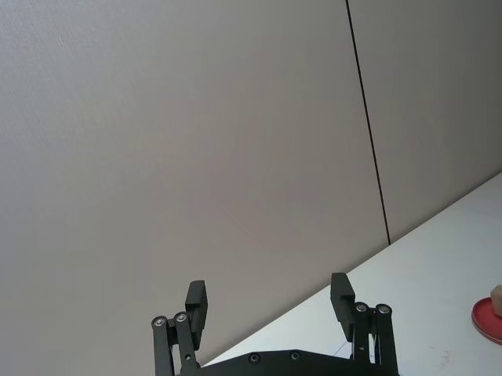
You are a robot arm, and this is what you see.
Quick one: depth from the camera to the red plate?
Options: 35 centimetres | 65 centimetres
35 centimetres
